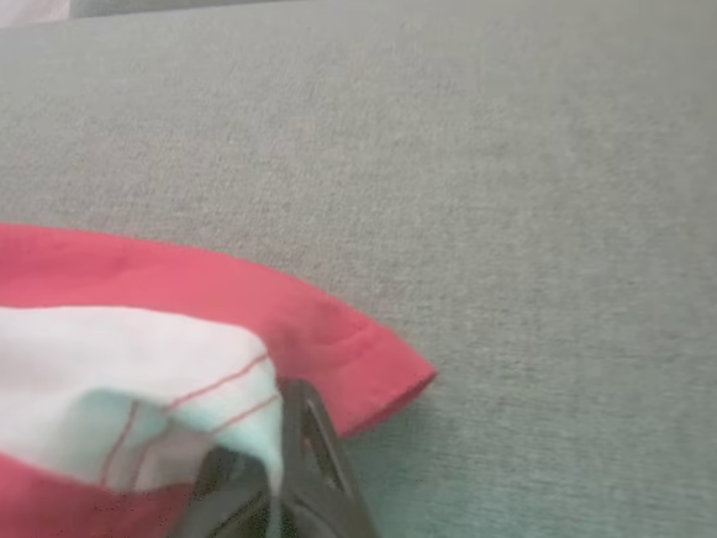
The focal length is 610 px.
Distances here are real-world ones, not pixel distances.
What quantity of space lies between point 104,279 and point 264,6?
0.845 feet

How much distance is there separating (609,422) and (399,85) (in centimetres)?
17.0

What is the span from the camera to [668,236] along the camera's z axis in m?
0.201

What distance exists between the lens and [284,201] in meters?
0.224

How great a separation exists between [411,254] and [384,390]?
0.060m

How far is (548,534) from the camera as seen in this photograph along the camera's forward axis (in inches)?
5.58

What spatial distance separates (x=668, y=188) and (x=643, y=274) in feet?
0.134

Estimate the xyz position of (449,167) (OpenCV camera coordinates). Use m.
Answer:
(0.032, -0.035, 0.231)

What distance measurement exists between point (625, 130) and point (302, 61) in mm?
144

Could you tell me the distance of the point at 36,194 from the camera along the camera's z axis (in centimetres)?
24.1

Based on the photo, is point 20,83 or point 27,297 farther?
point 20,83

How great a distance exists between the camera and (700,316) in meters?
0.180

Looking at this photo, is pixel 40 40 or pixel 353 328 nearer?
pixel 353 328

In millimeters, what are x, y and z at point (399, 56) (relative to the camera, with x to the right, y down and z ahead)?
(17, -95, 296)

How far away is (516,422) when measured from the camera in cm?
16.0

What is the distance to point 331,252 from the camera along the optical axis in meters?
0.205

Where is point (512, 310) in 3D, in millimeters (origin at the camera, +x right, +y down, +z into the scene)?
(44, 13, 184)

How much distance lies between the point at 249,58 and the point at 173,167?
0.299 ft

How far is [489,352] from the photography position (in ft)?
0.573

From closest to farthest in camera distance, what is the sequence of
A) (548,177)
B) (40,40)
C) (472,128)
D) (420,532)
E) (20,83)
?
(420,532) < (548,177) < (472,128) < (20,83) < (40,40)

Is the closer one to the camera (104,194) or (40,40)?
(104,194)

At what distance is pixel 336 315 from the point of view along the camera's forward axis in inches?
6.26

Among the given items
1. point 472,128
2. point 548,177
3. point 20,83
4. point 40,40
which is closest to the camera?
point 548,177
